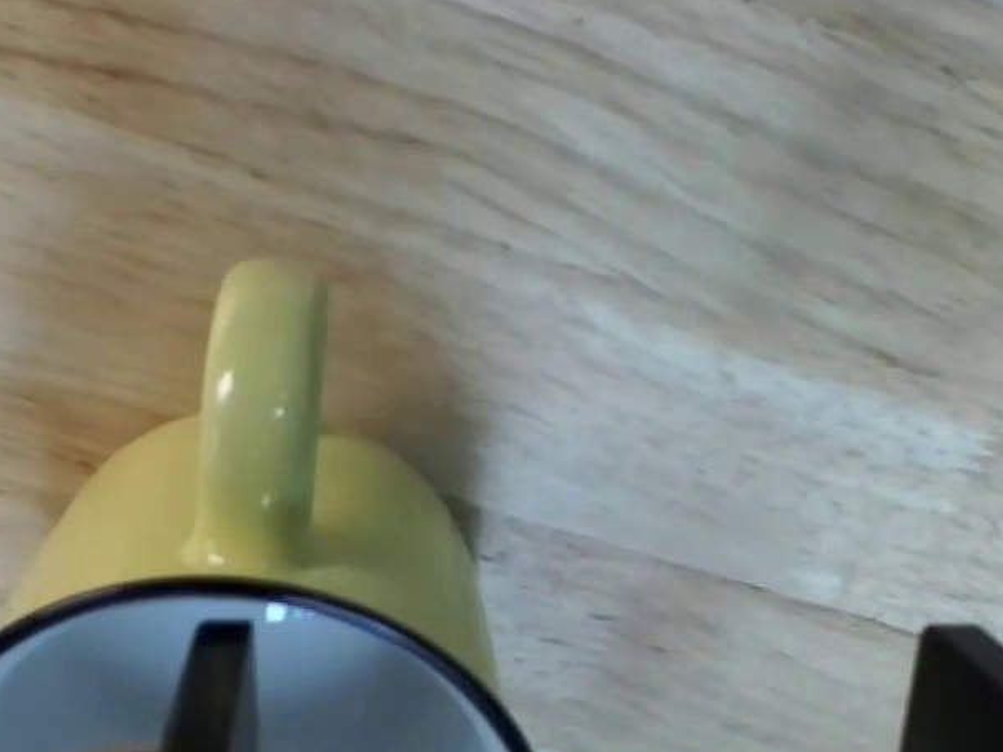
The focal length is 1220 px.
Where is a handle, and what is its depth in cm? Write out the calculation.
Position in the image: (261, 391)
Endpoints: (245, 568), (275, 262)
Size in pixels = √((275 − 245)² + (568 − 262)²) = 307 px
Physical size ≈ 4.4 cm
Distance = focal length × physical size ÷ size in pixels = 1220 × 4.4 ÷ 307 = 17.5 cm
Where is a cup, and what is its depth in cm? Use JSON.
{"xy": [255, 519], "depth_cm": 16.4}
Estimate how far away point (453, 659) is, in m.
0.161
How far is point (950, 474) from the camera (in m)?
0.242
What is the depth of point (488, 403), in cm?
23.6
